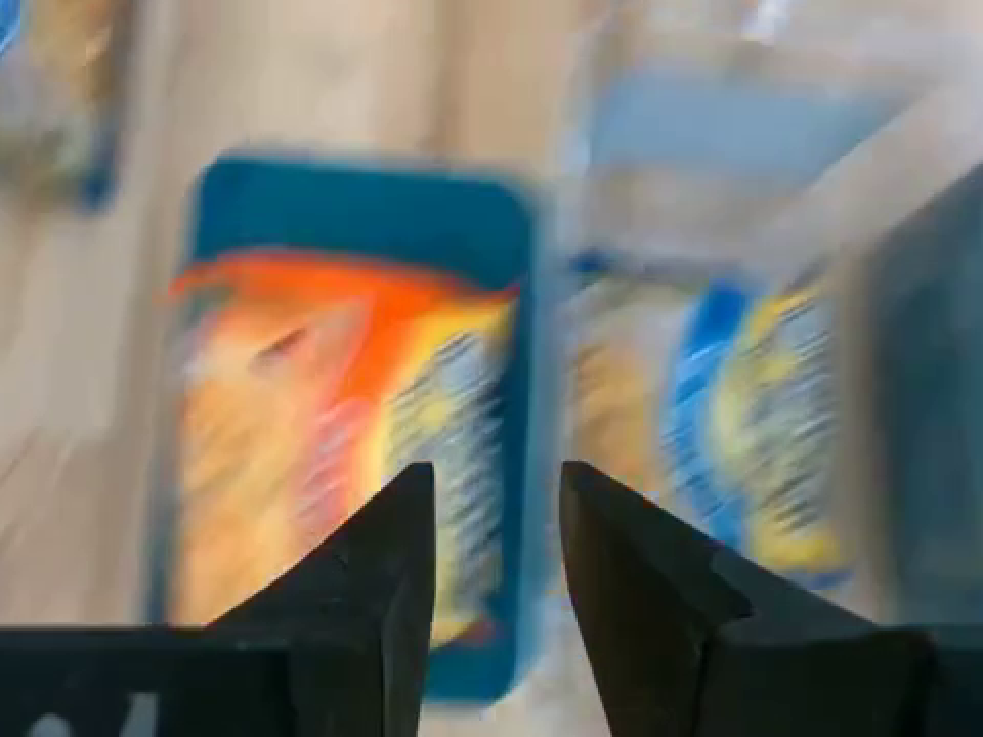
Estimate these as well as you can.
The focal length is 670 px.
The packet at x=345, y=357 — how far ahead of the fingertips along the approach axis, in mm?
107 millimeters.
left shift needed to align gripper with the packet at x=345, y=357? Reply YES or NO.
YES.
